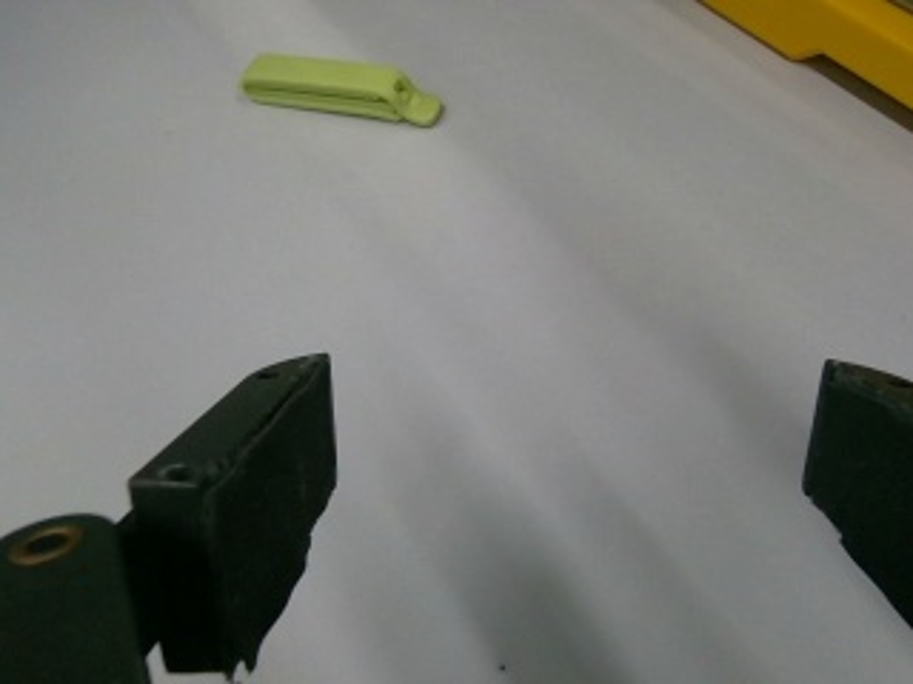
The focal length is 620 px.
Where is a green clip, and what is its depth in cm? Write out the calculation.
Position in the image: (340, 86)
Edges: (244, 73), (439, 101)
Apparent size = √((439 - 244)² + (101 - 73)²) = 197 px
Physical size ≈ 6.4 cm
Distance = focal length × physical size / apparent size = 620 × 6.4 / 197 = 20.1 cm
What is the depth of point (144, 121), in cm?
20.5
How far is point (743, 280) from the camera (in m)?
0.169
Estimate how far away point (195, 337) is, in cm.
16.3
